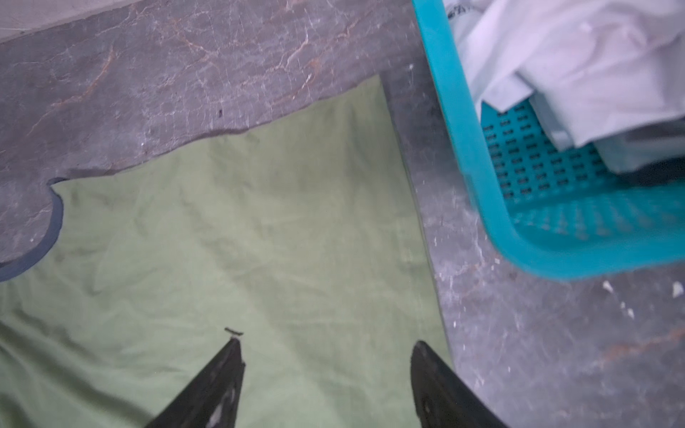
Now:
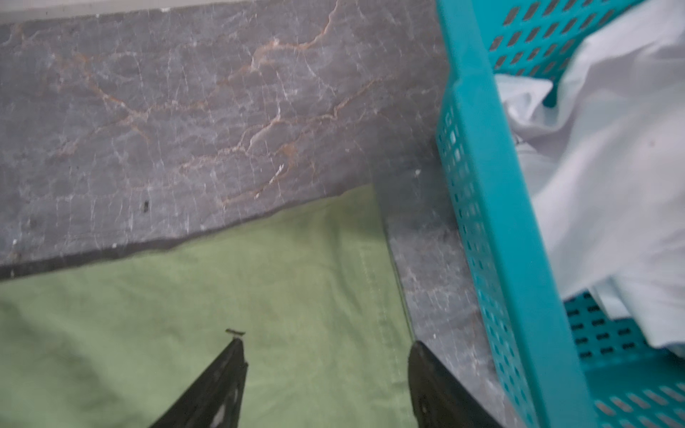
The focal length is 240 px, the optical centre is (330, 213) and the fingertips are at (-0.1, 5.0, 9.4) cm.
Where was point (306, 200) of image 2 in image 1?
[329, 96]
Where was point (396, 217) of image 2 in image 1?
[395, 101]
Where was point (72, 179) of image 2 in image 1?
[173, 101]
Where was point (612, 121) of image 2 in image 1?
out of view
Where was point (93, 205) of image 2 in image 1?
[187, 116]
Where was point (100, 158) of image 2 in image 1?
[189, 85]
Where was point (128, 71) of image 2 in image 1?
[203, 24]
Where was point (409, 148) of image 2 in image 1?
[405, 49]
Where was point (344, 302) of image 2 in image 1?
[360, 160]
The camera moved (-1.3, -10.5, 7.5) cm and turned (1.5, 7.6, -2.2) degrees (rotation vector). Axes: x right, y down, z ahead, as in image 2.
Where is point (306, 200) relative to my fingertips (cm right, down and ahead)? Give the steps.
Same point in image 1: (329, 96)
Lens distortion: small, but non-square pixels can throw off triangulation
Depth by eye ~ 19.1 cm
Right of the camera = (x - centre x) * depth / focal length = (306 - 330) * 19.1 / 240 = -1.9 cm
Down from the camera = (y - centre y) * depth / focal length = (200 - 213) * 19.1 / 240 = -1.0 cm
From the fingertips = (right, down, depth) - fingertips = (-1.9, -1.0, 19.1) - (-0.1, 5.0, 9.4) = (-1.8, -6.0, 9.7) cm
Is that point where the fingertips would close? no
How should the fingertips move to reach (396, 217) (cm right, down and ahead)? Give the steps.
Same point in image 1: (395, 101)
Lens distortion: small, but non-square pixels can throw off triangulation
Depth by eye ~ 18.7 cm
Right of the camera = (x - centre x) * depth / focal length = (396 - 330) * 18.7 / 240 = 5.1 cm
Down from the camera = (y - centre y) * depth / focal length = (217 - 213) * 18.7 / 240 = 0.3 cm
From the fingertips = (right, down, depth) - fingertips = (5.1, 0.3, 18.7) - (-0.1, 5.0, 9.4) = (5.2, -4.7, 9.3) cm
Is that point where the fingertips would close? no
